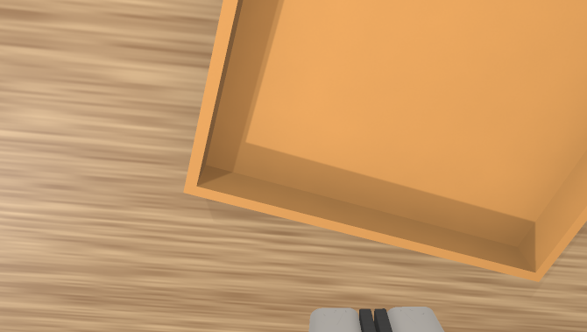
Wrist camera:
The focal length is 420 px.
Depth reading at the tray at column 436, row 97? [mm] 190
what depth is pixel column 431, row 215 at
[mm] 221
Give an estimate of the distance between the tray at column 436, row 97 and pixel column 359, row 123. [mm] 37
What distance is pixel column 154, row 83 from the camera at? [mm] 192
